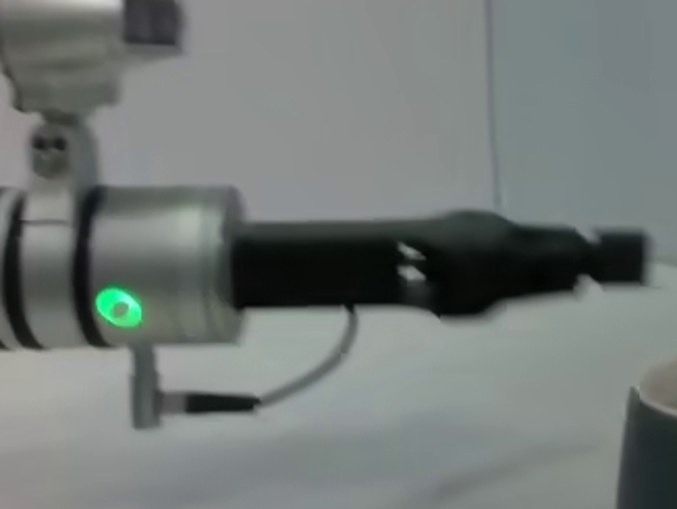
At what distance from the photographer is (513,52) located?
1008mm

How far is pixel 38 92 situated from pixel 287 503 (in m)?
0.186

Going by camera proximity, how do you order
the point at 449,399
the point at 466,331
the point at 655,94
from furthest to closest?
the point at 655,94 → the point at 466,331 → the point at 449,399

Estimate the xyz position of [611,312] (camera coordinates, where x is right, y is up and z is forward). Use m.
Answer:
(0.168, -0.036, 0.764)

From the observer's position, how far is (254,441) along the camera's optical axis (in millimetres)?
583

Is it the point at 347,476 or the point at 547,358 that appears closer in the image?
the point at 347,476

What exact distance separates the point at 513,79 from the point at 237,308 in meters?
0.620

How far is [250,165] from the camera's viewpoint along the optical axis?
960 millimetres

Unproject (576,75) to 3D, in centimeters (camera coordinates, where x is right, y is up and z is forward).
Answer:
(18.0, 13.6, 94.1)

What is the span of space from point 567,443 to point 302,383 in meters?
0.172

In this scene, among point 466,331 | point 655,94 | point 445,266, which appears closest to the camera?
point 445,266

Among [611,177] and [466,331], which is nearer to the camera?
[466,331]

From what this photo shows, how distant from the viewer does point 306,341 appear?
2.510 feet

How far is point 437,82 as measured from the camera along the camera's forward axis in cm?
101.9

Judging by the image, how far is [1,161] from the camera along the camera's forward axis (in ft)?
2.896

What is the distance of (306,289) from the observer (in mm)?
439

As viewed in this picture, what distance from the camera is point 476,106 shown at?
3.412ft

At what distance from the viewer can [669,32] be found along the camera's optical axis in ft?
2.770

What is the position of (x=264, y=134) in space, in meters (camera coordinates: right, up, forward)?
(-0.055, 0.091, 0.961)

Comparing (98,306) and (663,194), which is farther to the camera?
(663,194)

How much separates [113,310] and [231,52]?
1.737 ft

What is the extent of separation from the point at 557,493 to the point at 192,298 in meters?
0.164

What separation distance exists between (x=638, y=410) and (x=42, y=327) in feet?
0.729
